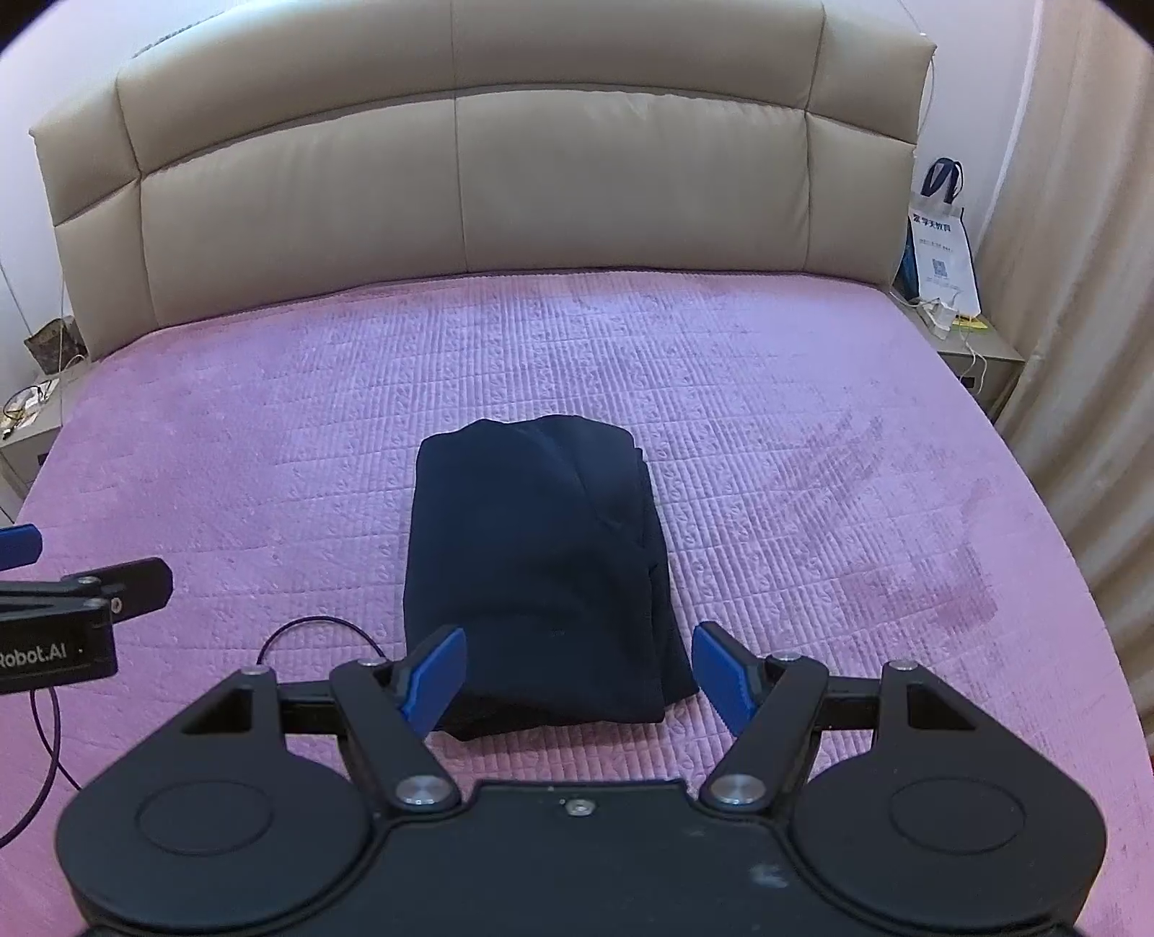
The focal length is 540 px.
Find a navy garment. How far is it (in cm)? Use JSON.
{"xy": [534, 538], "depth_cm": 47.9}
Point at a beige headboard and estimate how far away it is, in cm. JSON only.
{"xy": [282, 151], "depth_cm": 65.3}
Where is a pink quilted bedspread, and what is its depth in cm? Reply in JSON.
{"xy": [847, 515], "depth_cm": 57.2}
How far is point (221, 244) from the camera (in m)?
0.717
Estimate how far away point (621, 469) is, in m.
0.543
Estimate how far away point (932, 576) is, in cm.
51.7
